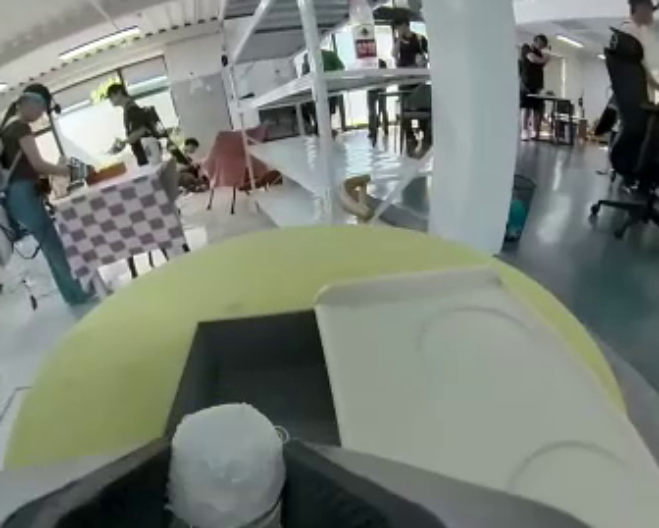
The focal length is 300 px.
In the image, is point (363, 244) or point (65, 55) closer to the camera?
point (363, 244)

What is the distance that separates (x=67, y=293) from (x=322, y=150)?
6.843ft

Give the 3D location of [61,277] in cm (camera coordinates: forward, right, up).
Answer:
(154.9, -190.0, -5.9)

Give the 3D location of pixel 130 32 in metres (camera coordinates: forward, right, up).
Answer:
(3.058, -2.520, 3.502)

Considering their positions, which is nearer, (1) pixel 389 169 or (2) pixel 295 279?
(2) pixel 295 279

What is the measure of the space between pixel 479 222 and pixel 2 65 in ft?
18.19

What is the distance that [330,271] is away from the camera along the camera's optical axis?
17.05 inches

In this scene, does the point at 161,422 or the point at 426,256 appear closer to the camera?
the point at 161,422

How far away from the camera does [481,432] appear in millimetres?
144

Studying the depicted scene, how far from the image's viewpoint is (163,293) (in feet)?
1.25

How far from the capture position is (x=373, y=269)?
1.431ft

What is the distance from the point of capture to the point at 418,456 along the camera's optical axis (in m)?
0.14

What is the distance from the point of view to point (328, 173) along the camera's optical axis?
1.14 metres

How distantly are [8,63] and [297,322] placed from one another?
5.42 metres

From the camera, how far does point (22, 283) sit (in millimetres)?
2010

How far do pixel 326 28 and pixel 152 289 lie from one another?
7.203 feet

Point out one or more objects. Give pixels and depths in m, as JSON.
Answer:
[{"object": "box", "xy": [252, 368], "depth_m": 0.246}, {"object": "lid", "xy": [459, 385], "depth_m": 0.172}]

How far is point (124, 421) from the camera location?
0.658ft
